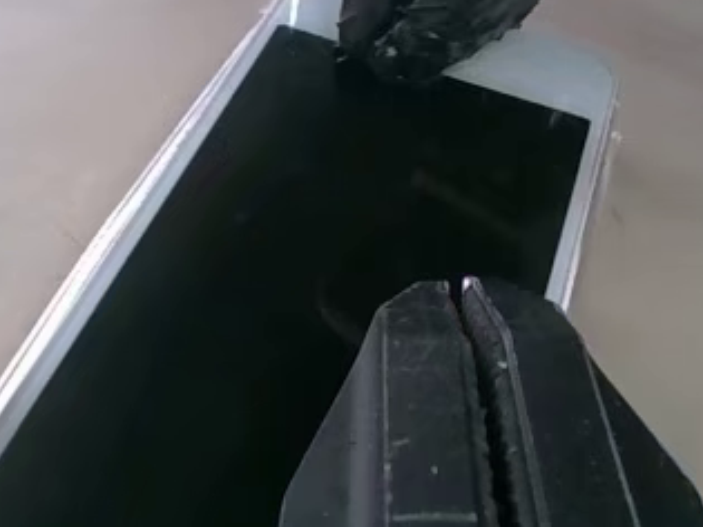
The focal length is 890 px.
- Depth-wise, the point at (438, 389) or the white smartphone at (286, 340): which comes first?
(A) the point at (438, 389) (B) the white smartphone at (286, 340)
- A
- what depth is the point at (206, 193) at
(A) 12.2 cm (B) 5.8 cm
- A
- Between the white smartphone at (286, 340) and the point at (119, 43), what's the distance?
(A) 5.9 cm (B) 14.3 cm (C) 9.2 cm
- A
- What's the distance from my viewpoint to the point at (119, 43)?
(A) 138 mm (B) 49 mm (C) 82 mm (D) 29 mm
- A
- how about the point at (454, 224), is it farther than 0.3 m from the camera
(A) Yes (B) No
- B
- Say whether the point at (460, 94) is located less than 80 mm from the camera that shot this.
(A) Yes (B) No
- B
